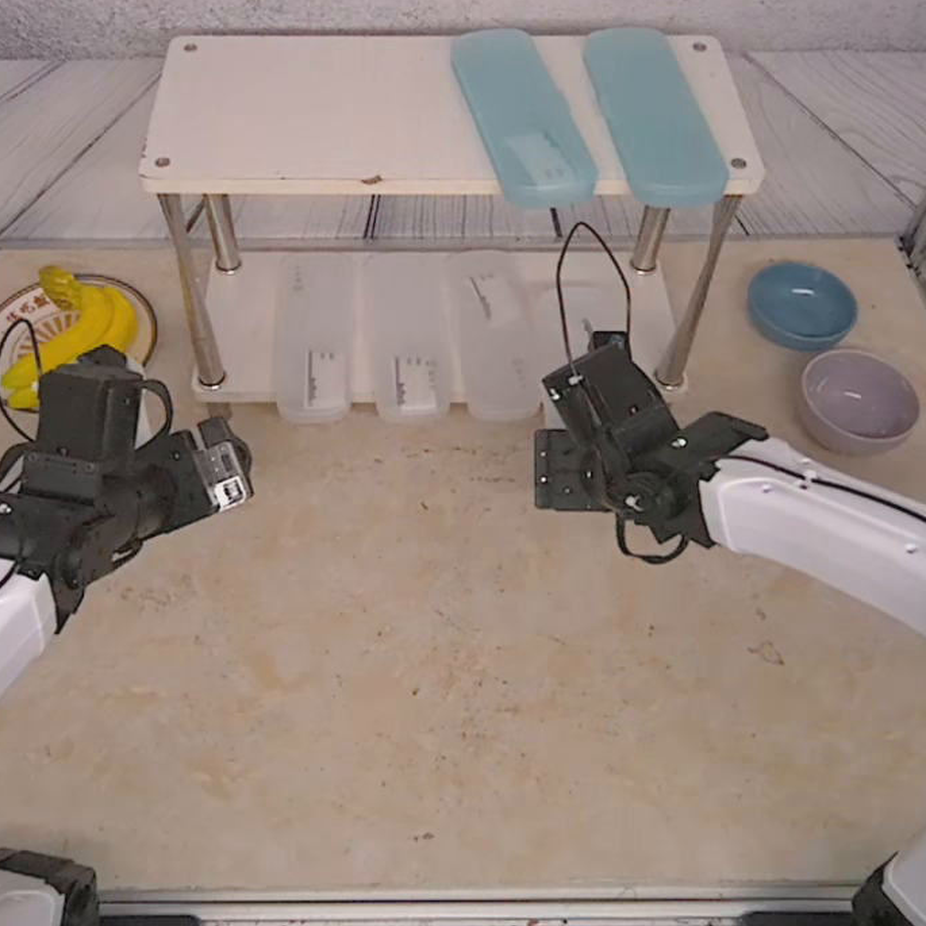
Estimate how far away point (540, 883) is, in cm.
79.6
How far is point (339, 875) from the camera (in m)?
0.79
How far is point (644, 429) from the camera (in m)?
0.71
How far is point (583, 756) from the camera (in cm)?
85.5
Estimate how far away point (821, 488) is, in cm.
58.5
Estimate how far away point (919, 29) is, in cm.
105.5
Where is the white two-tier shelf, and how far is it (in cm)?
(346, 239), 127.2 cm
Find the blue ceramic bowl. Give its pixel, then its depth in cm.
(799, 304), 114.8 cm
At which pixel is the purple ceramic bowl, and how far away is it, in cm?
(857, 403), 105.1 cm
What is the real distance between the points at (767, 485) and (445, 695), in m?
0.40
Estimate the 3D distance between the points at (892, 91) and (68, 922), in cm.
109.7
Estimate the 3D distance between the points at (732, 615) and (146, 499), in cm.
55.5
